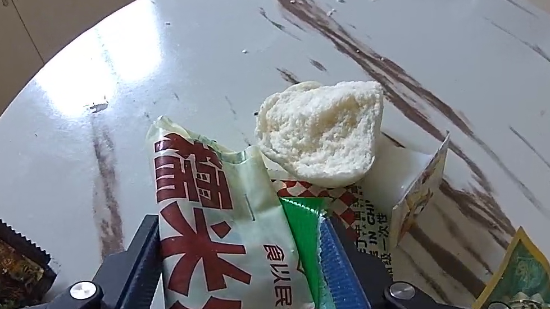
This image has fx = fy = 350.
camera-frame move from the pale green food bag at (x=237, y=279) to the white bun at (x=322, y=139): 3cm to the right, 4cm up and 4cm forward
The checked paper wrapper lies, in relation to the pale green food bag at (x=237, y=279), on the right side of it in the image.
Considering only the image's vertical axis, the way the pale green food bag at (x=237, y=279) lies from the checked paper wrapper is down.
